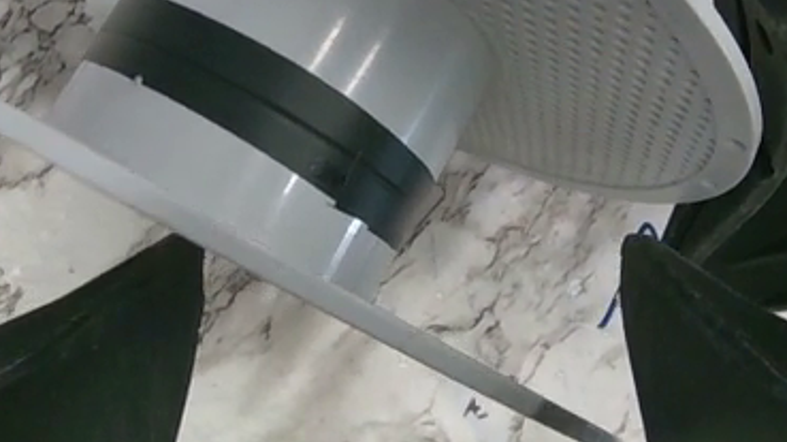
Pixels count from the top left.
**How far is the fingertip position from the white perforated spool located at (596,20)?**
The straight-line distance between the gripper tips and the white perforated spool located at (596,20) is 5.3 centimetres.

